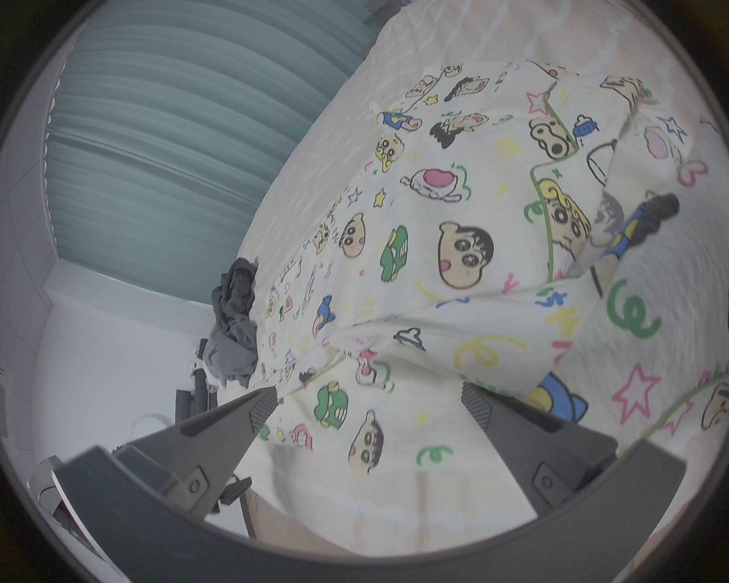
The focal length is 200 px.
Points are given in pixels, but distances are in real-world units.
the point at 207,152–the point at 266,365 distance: 157.6 cm
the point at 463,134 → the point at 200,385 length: 265.0 cm
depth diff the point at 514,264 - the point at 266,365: -23.4 cm
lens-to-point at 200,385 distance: 162.4 cm
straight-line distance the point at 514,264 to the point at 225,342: 55.5 cm
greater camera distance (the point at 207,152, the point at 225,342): the point at 207,152
